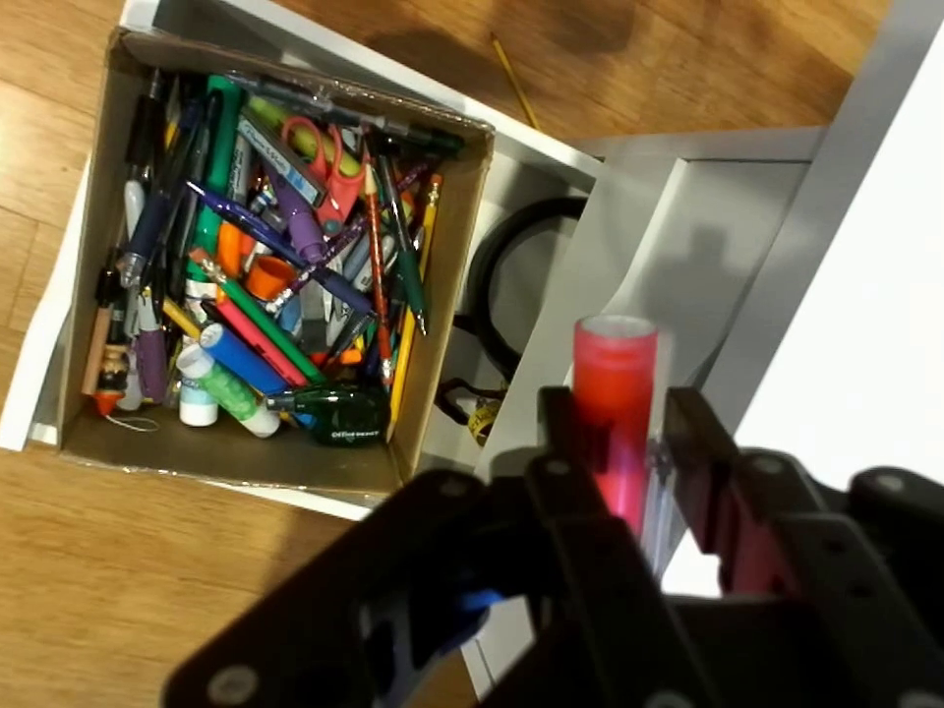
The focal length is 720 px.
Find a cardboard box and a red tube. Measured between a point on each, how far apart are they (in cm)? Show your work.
Cardboard box: pixel (220, 453), depth ≈ 45.5 cm
Red tube: pixel (618, 337), depth ≈ 15.6 cm
Difference across the image ≈ 20.8 cm
Depth difference = 45.5 - 15.6 = 29.9 cm
Total distance = sqrt(difference across the image^2 + depth difference^2) = sqrt(20.8^2 + 29.9^2) = 36.4 cm
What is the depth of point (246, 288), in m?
0.448
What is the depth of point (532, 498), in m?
0.120
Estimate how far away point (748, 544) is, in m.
0.113
